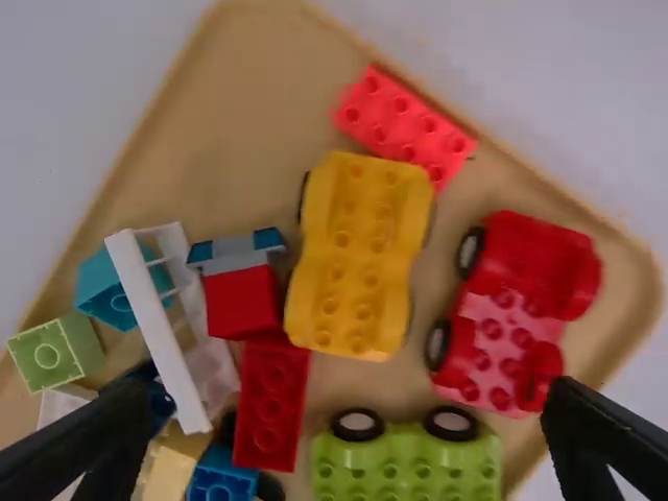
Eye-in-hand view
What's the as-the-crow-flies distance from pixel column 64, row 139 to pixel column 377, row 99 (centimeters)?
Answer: I'd say 17.3 cm.
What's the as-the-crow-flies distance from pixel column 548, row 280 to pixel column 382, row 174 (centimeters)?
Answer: I'd say 9.1 cm.
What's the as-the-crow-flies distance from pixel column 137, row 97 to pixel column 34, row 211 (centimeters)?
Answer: I'd say 8.8 cm.
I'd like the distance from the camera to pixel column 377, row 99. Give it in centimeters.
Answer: Estimated at 20.0 cm.
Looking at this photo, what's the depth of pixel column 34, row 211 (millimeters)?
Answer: Approximately 228 mm.
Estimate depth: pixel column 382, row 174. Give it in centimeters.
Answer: It's about 18.9 cm away.
